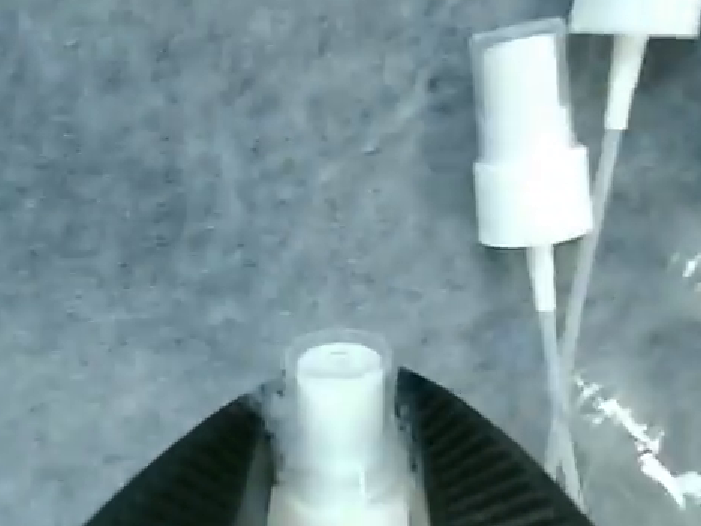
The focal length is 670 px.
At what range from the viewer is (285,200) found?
148 millimetres

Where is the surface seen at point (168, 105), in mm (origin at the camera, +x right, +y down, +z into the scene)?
(-38, -33, 143)

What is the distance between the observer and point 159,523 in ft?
0.30

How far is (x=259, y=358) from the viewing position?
0.525ft

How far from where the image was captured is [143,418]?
166 millimetres

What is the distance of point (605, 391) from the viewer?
0.523 ft

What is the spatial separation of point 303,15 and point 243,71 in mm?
16

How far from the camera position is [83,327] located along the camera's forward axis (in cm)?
15.9

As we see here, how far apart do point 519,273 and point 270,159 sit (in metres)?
0.06

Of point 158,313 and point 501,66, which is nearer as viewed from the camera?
point 501,66

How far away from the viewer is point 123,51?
0.458 ft

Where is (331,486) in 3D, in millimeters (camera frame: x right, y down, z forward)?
(-3, 39, 117)

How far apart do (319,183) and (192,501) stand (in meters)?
0.07

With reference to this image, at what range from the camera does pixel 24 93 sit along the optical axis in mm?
143

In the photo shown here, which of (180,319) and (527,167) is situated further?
(180,319)

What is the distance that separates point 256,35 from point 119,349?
0.08m

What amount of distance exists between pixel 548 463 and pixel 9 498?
0.456 feet

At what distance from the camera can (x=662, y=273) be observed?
0.495 ft

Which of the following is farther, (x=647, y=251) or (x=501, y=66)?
(x=647, y=251)

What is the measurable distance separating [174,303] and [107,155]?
0.118ft

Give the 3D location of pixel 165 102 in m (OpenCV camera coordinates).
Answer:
(-0.039, -0.033, 0.143)
